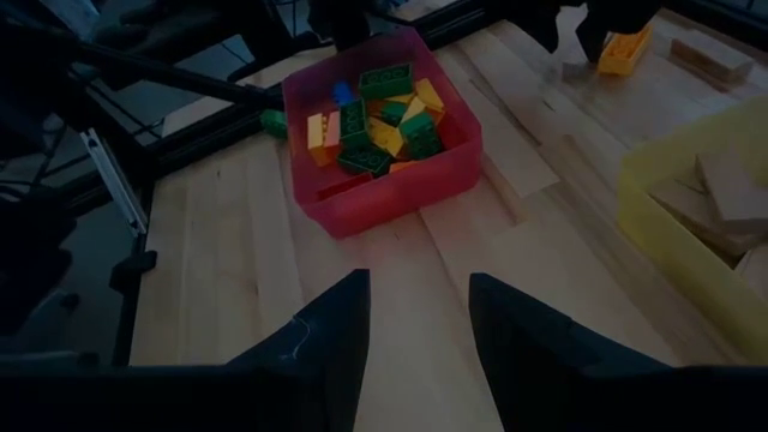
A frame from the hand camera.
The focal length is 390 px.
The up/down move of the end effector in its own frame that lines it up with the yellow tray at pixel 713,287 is 7.2 centimeters down.
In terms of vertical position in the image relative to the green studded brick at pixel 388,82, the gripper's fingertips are further down.
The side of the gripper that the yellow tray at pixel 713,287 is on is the right.
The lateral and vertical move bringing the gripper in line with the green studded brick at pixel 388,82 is 1.1 centimeters to the left and 4.4 centimeters up.
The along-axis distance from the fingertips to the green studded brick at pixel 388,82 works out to 39.4 centimeters.
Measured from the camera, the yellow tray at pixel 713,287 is 24.6 centimeters away.
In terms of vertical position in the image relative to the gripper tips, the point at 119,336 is further down.
